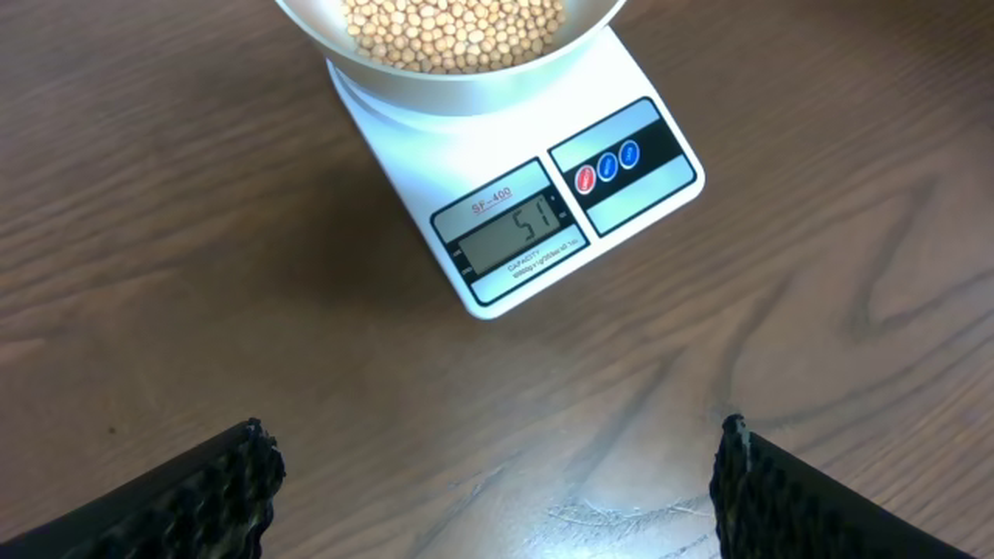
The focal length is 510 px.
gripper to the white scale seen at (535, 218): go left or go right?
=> Right
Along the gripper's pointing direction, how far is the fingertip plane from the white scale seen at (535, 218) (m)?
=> 0.186 m
